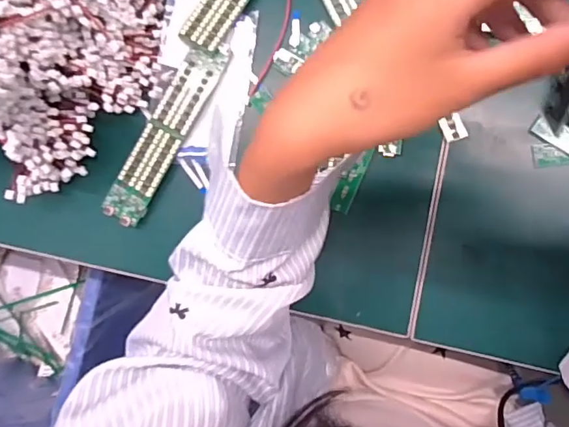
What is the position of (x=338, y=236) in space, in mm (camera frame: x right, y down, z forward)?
(49, 18, 430)

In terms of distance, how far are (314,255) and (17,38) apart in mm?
246

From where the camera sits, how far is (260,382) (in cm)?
32.3

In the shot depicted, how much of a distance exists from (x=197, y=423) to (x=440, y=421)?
0.287m

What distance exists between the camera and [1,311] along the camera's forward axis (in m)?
0.781

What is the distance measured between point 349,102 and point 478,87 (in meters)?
0.048

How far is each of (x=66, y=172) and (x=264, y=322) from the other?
22.8 centimetres

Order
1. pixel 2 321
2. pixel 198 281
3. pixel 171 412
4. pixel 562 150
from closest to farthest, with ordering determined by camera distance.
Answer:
pixel 171 412, pixel 198 281, pixel 562 150, pixel 2 321

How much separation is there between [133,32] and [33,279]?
49.1cm

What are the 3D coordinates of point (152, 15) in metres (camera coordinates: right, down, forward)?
(-0.108, -0.166, 0.412)

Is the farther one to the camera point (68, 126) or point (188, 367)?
point (68, 126)

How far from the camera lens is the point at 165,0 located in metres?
0.406

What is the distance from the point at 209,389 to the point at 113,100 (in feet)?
0.811

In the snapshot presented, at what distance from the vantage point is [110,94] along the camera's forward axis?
40.7 cm

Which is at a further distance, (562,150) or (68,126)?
(68,126)

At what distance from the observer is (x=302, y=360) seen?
1.249ft

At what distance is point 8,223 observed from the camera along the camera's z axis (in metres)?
0.434

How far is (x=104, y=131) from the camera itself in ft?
1.391

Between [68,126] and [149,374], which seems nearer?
[149,374]

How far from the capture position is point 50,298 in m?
0.768

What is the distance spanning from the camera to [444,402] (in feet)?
1.573

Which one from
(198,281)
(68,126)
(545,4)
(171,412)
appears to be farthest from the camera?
(68,126)

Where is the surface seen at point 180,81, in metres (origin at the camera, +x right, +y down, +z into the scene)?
(-0.084, -0.113, 0.416)
